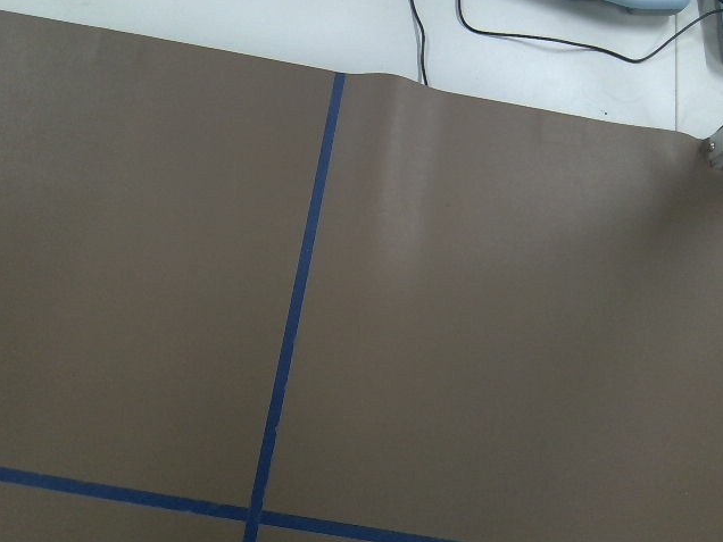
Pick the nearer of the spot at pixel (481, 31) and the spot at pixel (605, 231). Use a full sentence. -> Measured from the camera, the closer of the spot at pixel (481, 31) and the spot at pixel (605, 231) is the spot at pixel (605, 231).
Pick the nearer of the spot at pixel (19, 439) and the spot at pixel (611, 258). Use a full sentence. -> Measured from the camera, the closer of the spot at pixel (19, 439) and the spot at pixel (611, 258) is the spot at pixel (19, 439).
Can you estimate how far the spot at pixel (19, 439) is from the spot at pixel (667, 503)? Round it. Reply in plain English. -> Straight-line distance, the spot at pixel (667, 503) to the spot at pixel (19, 439): 21in.
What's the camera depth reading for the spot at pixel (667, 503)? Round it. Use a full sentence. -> The spot at pixel (667, 503) is at a depth of 17in.
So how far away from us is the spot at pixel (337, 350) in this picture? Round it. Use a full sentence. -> The distance from the camera to the spot at pixel (337, 350) is 18in.
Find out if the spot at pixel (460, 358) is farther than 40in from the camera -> no
